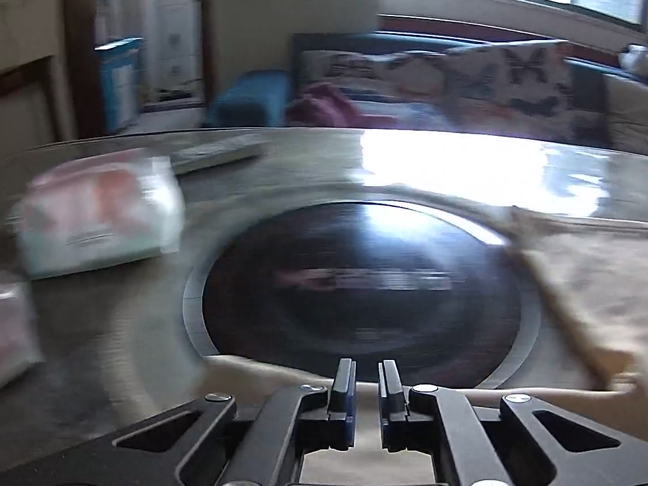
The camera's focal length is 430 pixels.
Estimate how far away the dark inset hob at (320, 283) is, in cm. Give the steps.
Physical span ≈ 22.6 cm
Endpoints: (209, 269), (520, 309)
Span in the image = √((520 - 209)² + (309 - 269)²) = 314 px
Depth = focal length · physical span / span in the image = 430 · 22.6 / 314 = 30.9 cm
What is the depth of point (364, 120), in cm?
144.8
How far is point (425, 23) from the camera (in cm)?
206.3
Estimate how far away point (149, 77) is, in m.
3.547
